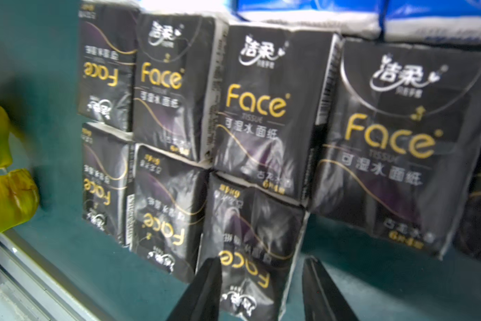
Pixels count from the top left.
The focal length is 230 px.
Q: What distance is the black packet at (x=251, y=227) from the camera at? (Unit: centimetres)
A: About 10.4 cm.
Q: In this image, is the black packet at (x=251, y=227) narrower than 7.2 cm? True or false?
A: true
